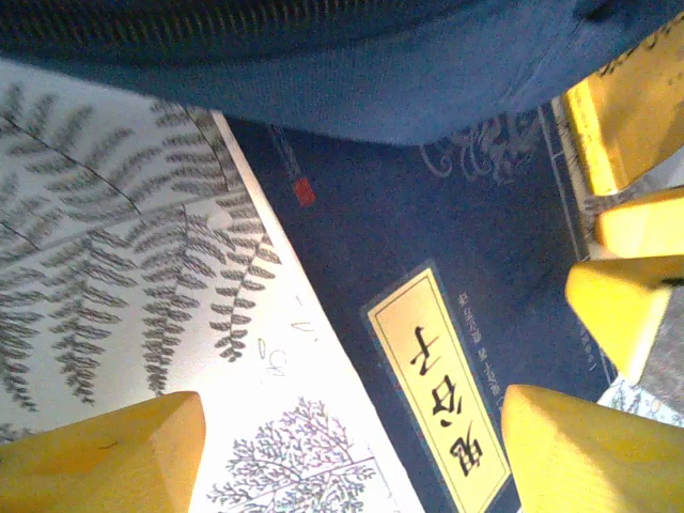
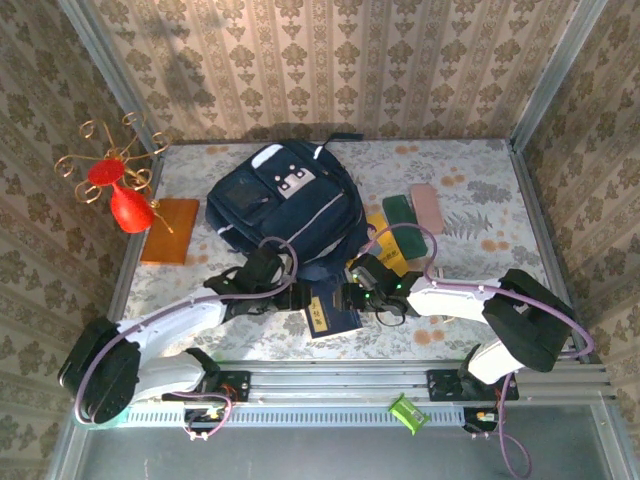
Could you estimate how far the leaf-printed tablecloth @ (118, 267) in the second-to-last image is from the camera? 4.3 inches
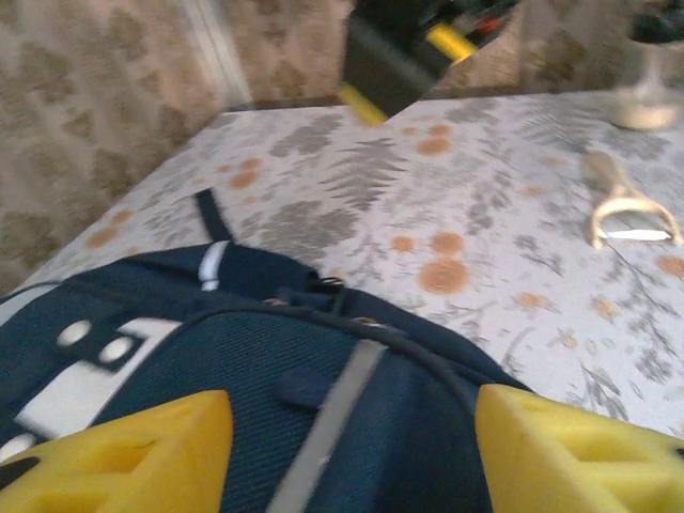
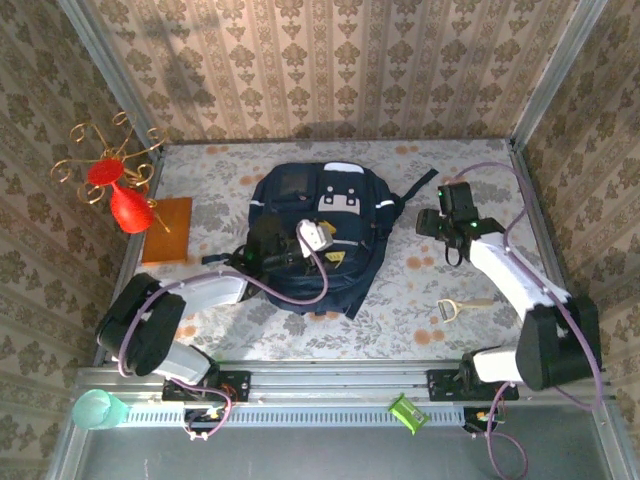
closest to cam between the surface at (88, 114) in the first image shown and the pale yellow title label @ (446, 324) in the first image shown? The surface at (88, 114) in the first image shown
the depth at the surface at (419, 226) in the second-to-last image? 15.3 inches
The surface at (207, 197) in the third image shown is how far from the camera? 20.1 inches
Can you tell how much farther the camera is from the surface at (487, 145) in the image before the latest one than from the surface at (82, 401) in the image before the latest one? 10.8 inches
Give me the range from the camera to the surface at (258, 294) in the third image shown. 11.1 inches
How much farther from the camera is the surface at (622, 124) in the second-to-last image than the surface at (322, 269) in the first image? 12.7 inches
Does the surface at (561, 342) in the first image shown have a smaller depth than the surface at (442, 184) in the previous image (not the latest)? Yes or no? Yes
